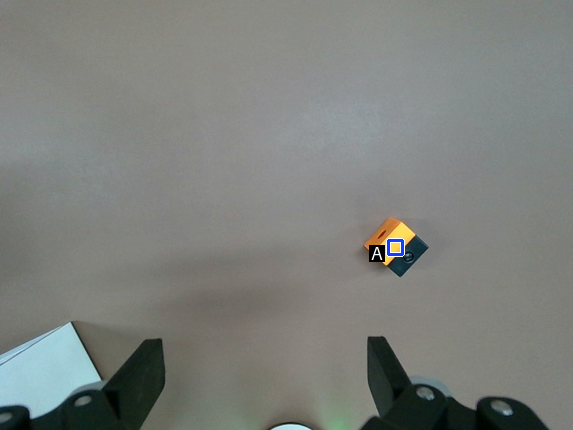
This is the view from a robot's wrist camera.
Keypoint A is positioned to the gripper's right.
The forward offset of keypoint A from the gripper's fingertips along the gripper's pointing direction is 401 millimeters.
